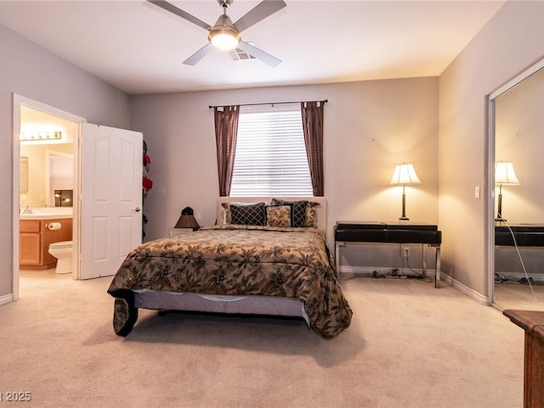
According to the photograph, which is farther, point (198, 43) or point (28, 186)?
point (28, 186)

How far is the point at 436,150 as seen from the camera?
3.75 metres

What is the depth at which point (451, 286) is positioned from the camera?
10.7ft

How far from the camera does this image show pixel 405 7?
2.41m

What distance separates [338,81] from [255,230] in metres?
2.55

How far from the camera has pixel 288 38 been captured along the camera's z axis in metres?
2.95

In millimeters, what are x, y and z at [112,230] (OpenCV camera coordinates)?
(-2256, 379, 3914)

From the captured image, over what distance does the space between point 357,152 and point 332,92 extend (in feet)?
3.23

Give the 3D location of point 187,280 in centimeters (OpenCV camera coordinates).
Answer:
(-62, 57, 202)

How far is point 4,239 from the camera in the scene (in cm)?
286

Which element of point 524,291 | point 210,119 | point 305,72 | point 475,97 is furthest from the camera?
point 210,119

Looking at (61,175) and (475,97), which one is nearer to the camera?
(475,97)

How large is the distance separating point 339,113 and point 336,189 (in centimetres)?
114

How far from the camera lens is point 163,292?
2.12 metres

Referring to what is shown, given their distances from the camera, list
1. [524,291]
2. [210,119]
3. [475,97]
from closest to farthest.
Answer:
[524,291] → [475,97] → [210,119]

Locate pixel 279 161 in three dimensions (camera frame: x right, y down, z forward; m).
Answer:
(0.13, -0.65, 4.16)

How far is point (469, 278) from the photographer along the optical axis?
2896 mm

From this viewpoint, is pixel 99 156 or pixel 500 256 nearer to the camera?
pixel 500 256

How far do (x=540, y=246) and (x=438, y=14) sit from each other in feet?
7.44

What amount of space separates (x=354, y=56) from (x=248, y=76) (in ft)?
4.86

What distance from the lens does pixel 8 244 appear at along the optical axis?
114 inches

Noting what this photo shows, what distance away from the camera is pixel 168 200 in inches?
178

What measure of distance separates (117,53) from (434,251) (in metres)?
4.92
